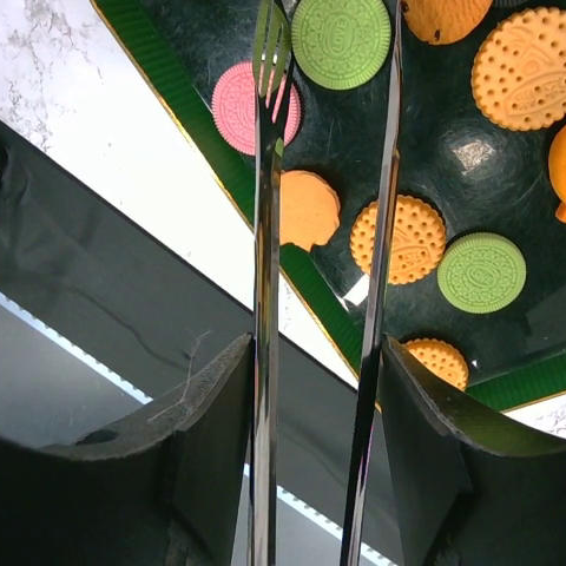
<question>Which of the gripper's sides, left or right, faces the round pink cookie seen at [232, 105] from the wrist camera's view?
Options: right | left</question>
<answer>left</answer>
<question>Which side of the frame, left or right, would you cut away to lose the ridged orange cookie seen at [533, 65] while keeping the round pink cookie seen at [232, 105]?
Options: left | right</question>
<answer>right</answer>
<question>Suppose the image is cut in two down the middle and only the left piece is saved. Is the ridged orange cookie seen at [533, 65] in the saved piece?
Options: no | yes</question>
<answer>no</answer>
